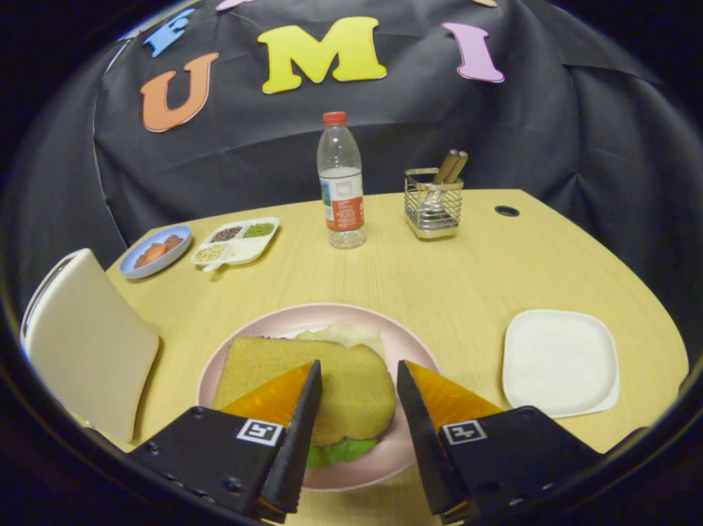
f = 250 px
Hey, how wide's the bottle?
Options: 5.8 cm | 12.0 cm | 1.4 cm | 2.8 cm
5.8 cm
How far is the white tray at x=244, y=249 located from the blue plate at x=172, y=256?
Options: 17.6 cm | 2.1 cm | 8.7 cm | 4.3 cm
17.6 cm
How far away from the viewer does the bottle sit?
Options: 31.2 cm | 15.4 cm
31.2 cm
For the bread and the white tray at x=244, y=249, which is farther from the camera?
Options: the bread | the white tray
the white tray
